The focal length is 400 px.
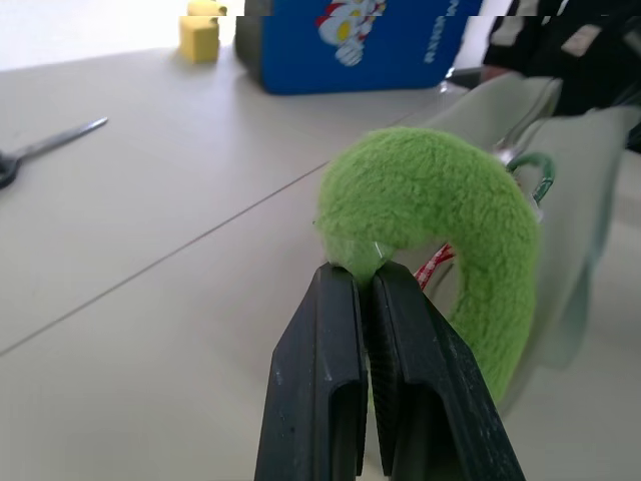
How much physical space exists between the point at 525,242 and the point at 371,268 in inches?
1.37

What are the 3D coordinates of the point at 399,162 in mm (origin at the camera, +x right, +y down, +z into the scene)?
(16, -17, 83)

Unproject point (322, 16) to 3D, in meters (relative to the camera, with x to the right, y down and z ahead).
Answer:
(0.001, -0.293, 0.506)

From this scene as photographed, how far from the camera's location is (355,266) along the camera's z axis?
84 millimetres

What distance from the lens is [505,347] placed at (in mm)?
88

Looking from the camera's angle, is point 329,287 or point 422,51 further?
point 422,51

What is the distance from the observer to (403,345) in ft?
0.212

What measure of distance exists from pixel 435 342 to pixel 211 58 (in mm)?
650

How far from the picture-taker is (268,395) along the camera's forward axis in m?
0.061

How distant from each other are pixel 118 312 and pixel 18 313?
5.6 cm

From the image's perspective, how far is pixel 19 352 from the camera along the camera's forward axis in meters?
0.212

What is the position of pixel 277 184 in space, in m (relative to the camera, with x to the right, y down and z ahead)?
(-0.042, -0.056, 0.380)

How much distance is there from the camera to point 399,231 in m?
0.083

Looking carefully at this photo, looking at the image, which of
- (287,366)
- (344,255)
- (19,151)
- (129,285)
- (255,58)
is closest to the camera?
(287,366)

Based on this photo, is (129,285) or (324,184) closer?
(324,184)

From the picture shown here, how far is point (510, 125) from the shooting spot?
0.660 feet

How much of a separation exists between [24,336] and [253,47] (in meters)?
0.434

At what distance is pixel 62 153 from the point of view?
1.207 ft

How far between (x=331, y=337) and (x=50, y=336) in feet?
0.741

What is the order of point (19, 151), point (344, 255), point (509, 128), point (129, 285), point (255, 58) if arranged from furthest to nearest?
point (255, 58), point (19, 151), point (129, 285), point (509, 128), point (344, 255)

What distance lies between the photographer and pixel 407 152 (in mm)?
84

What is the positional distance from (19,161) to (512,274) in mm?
407
